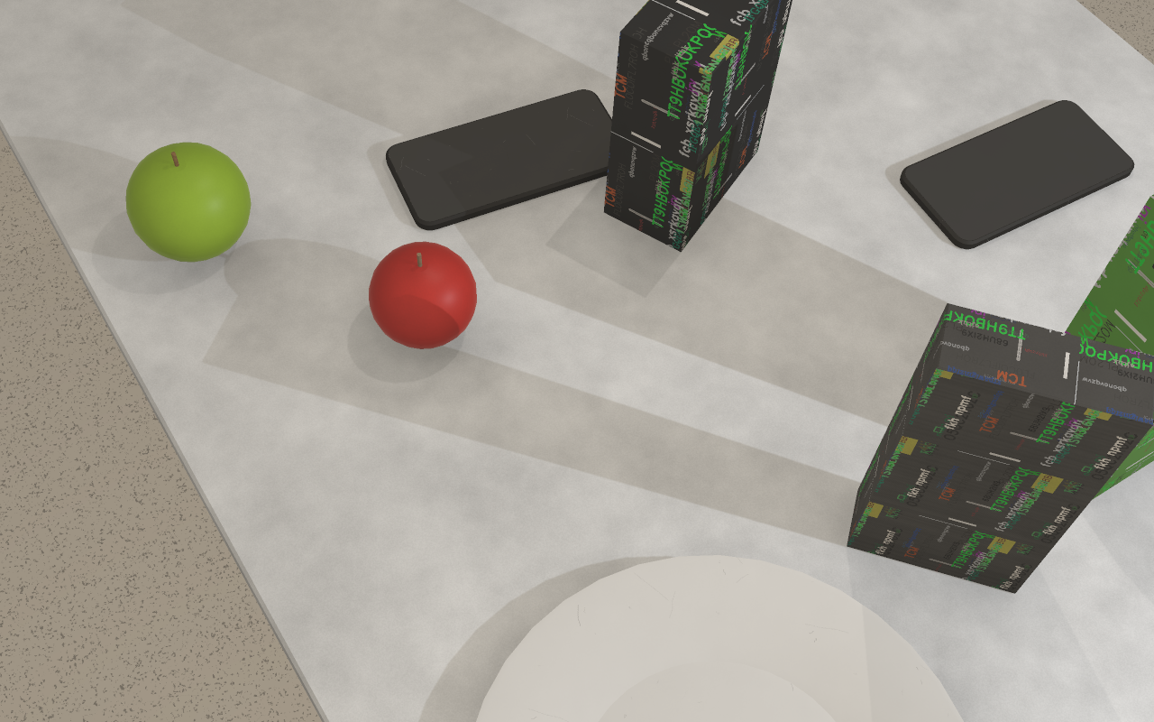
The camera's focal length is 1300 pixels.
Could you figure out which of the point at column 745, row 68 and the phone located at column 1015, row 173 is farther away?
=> phone located at column 1015, row 173
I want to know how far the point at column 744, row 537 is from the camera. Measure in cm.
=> 71.6
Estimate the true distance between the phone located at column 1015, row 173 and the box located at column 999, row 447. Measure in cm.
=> 32.4
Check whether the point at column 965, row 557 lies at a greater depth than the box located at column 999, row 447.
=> yes
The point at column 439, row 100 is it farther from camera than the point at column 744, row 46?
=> yes
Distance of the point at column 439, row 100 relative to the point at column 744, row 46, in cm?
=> 24.9
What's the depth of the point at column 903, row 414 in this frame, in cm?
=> 62.6
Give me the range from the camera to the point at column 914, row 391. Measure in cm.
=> 61.1
